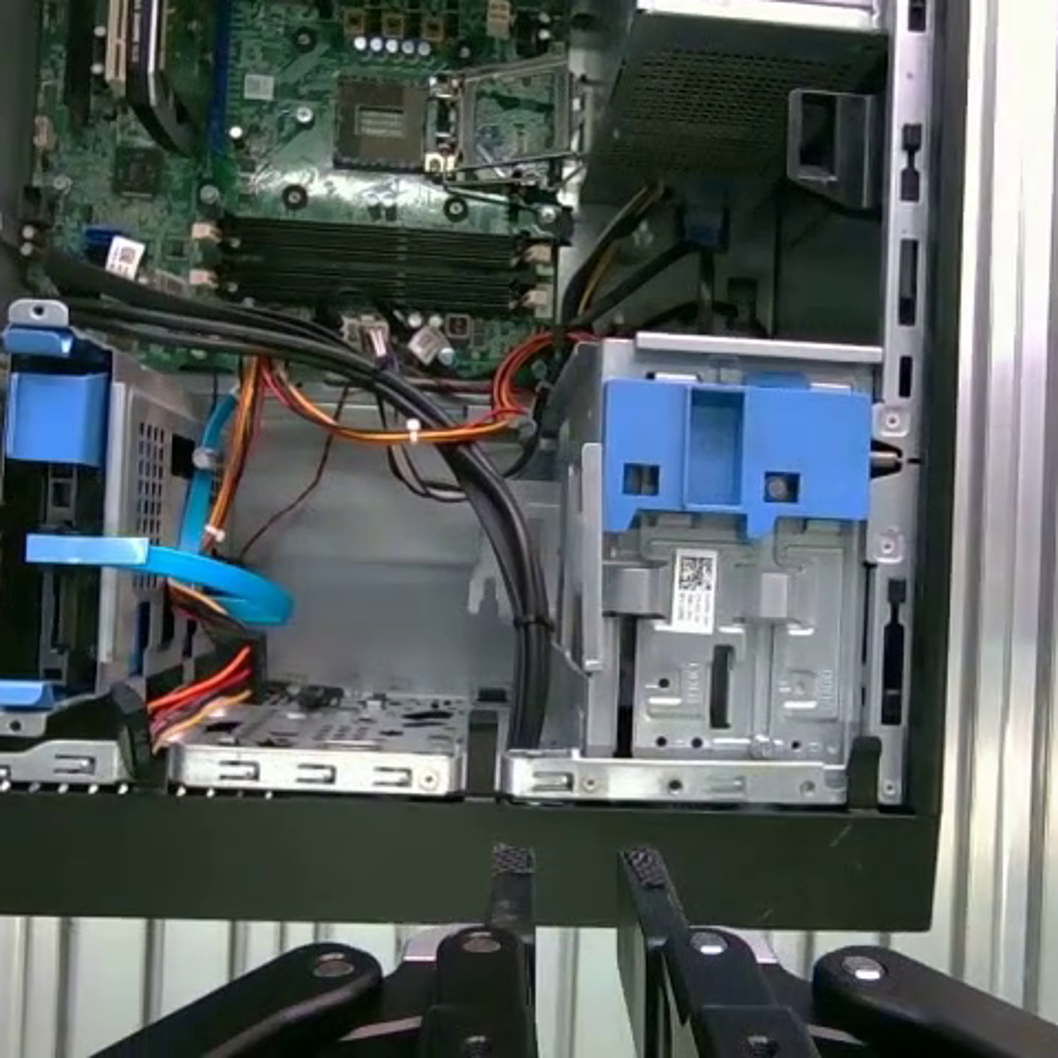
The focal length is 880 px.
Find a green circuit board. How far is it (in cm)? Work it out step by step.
Location: (314, 93)
Endpoints: (36, 142), (567, 142)
Span in pixels = 567 - 36 = 531 px
Actual span ≈ 24.2 cm
Depth = focal length · actual span / span in pixels = 880 · 24.2 / 531 = 40.1 cm
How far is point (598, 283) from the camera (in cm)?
40.6
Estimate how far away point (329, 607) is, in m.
0.417
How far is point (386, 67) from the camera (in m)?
0.405
